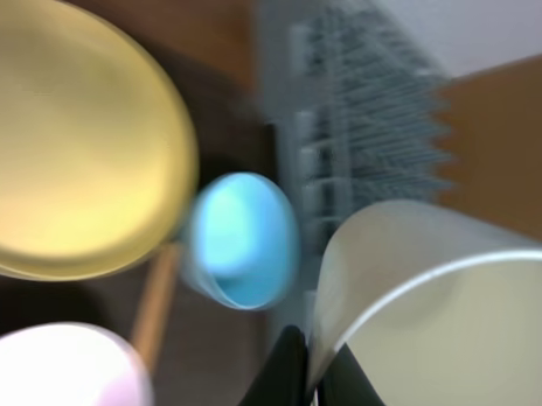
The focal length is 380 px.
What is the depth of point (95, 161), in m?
0.277
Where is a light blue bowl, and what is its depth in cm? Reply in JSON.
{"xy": [240, 261], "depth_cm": 37.9}
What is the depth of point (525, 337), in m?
0.130
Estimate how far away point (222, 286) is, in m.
0.348
